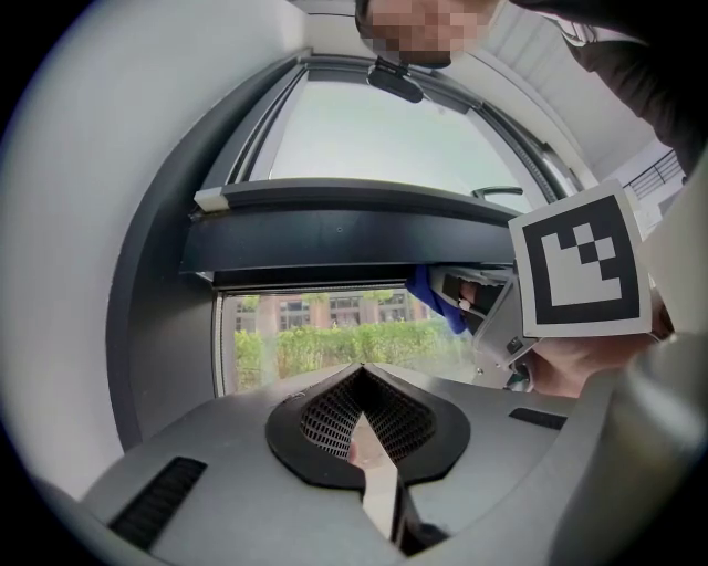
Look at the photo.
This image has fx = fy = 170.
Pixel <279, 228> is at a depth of 15.1 cm.
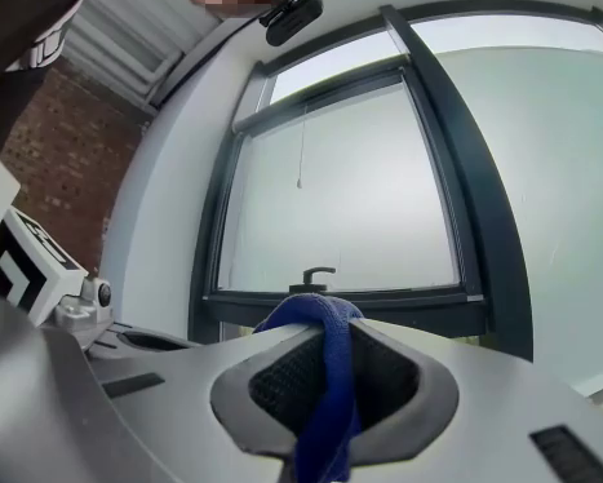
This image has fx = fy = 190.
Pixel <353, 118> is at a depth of 66.5 cm.
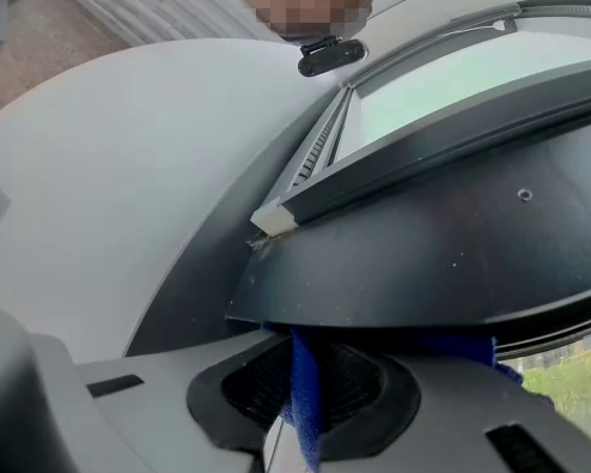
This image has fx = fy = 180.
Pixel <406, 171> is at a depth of 8.3 cm.
